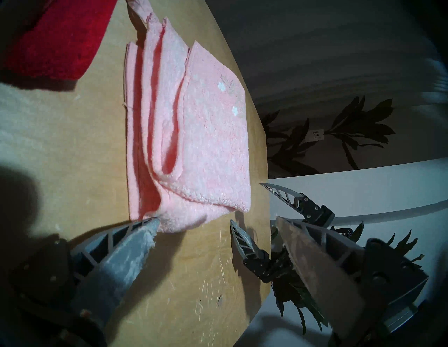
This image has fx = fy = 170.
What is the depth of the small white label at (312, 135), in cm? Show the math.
Actual size: about 12.4 cm
Edges: (305, 136), (323, 134)
Apparent size = sqrt((323 - 305)^2 + (136 - 134)^2) = 18 px
Depth = focal length * actual size / apparent size = 170 * 12.4 / 18 = 117.1 cm
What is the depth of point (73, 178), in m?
0.081
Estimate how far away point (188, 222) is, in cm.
14.5
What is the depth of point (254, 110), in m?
0.551
